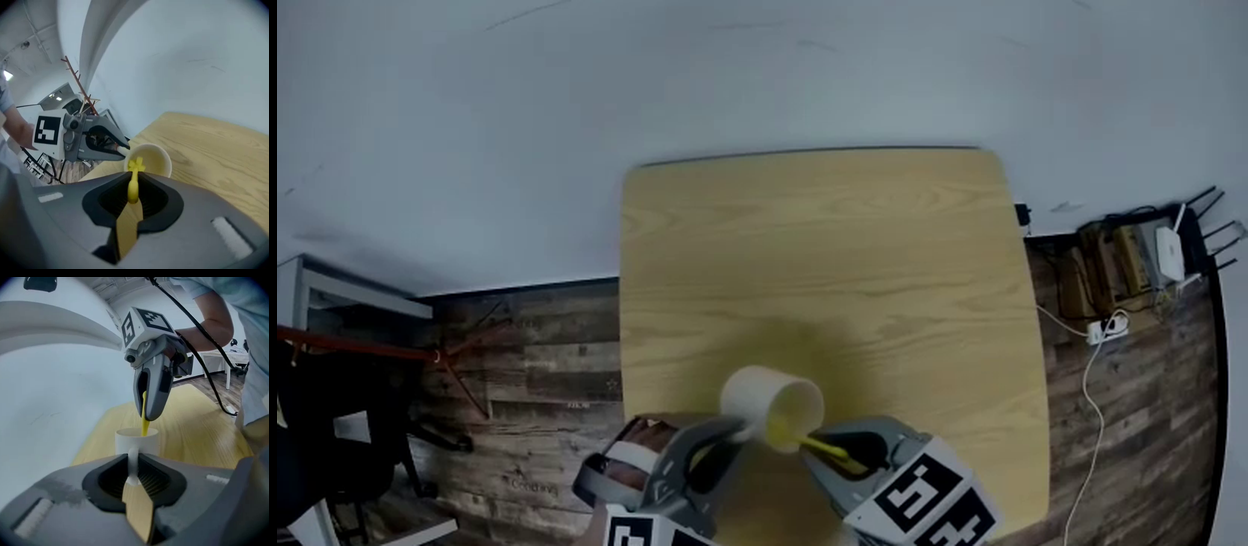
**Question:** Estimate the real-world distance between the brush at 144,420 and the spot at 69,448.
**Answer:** ~38.2 cm

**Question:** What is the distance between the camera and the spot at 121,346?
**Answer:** ~125.1 cm

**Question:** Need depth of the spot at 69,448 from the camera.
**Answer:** ~28.1 cm

